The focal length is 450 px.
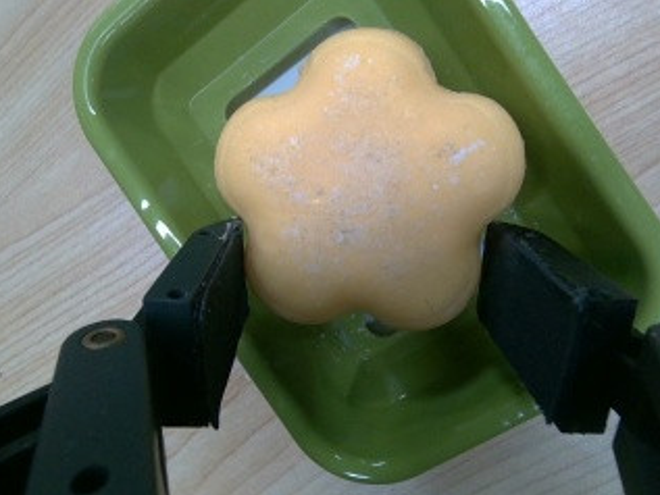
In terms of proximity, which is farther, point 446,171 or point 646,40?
point 646,40

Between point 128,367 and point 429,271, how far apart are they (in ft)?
0.16

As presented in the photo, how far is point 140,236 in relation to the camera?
14.5 centimetres

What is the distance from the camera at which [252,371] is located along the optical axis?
4.18 inches

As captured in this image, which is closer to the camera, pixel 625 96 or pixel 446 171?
pixel 446 171

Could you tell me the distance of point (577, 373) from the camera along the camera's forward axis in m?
0.07

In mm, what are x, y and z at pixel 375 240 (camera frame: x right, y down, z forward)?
(8, -1, 76)

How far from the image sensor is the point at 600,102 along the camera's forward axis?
0.384 ft

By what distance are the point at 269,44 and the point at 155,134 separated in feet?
0.13

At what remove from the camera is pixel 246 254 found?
85 mm

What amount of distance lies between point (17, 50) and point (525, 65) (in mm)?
151

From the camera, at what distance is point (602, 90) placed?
0.12 metres

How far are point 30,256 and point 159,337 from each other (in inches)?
4.53

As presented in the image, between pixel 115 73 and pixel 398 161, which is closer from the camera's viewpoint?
pixel 398 161

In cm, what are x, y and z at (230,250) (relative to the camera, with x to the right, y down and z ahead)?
(-1.8, 0.1, 8.1)

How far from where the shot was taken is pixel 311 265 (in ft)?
0.26

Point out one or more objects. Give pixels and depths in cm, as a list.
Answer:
- orange flower-shaped soap (367, 173): 7.4 cm
- green soap dish (594, 206): 9.8 cm

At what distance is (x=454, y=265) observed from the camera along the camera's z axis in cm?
7.7
